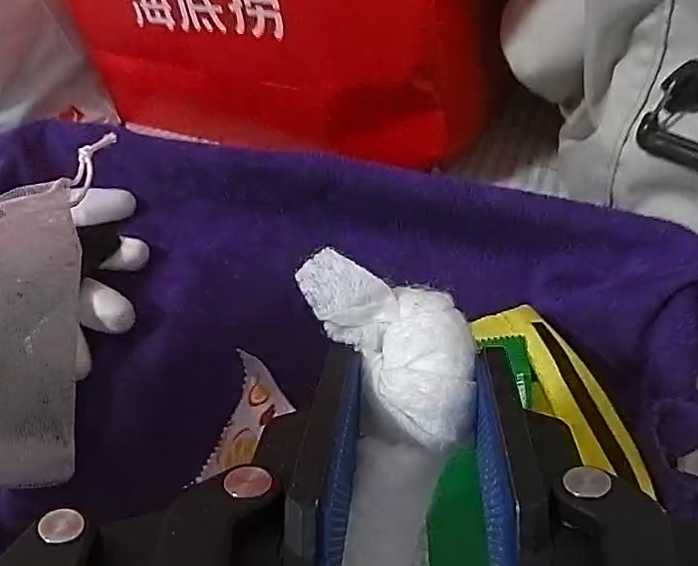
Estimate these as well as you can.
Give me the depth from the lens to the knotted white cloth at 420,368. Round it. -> That's 11 cm.
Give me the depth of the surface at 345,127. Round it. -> That's 27 cm.
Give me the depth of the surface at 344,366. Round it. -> That's 12 cm.
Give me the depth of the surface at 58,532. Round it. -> That's 7 cm.
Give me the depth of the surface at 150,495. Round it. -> That's 21 cm.
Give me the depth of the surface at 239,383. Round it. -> That's 23 cm.
